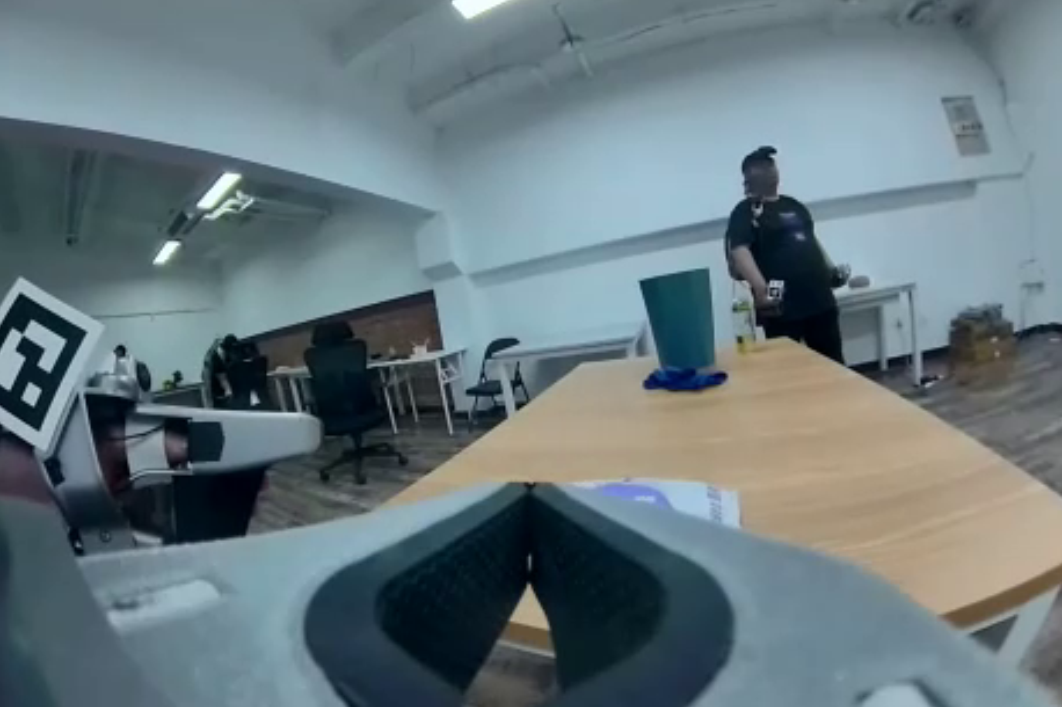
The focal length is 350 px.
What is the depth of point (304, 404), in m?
3.809
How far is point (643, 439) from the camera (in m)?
0.556
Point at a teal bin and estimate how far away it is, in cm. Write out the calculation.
Pixel: (680, 304)
Edge pixels: (652, 326), (711, 316)
Size in the image = √((711 − 652)² + (326 − 316)²) = 60 px
Physical size ≈ 17.2 cm
Distance = focal length × physical size ÷ size in the image = 350 × 17.2 ÷ 60 = 100.3 cm
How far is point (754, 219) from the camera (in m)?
1.653
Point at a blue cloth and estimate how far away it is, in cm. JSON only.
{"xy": [671, 378], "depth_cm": 80.0}
